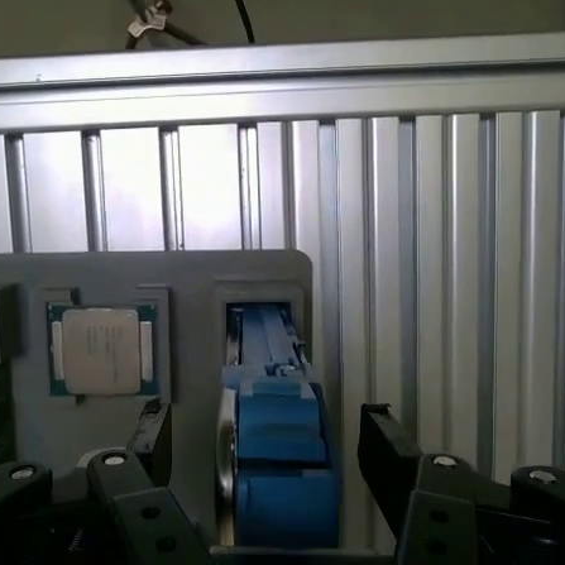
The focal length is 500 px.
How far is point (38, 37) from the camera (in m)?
1.00
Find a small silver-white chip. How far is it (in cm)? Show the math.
Pixel: (101, 336)
Opposite edges: (100, 309), (100, 394)
Apparent span = 394 - 309 = 85 px
Physical span ≈ 4.2 cm
Distance from the camera = focal length · physical span / apparent span = 500 · 4.2 / 85 = 24.7 cm
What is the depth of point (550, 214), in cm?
25.3
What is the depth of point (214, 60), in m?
0.25
